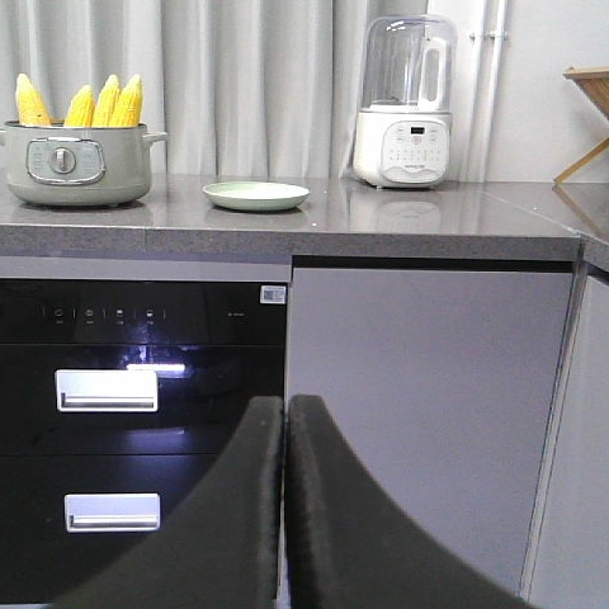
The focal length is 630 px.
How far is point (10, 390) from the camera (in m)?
1.032
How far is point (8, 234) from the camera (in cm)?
94.3
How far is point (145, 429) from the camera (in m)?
1.071
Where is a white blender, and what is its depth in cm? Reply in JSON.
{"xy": [402, 105], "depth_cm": 140.4}
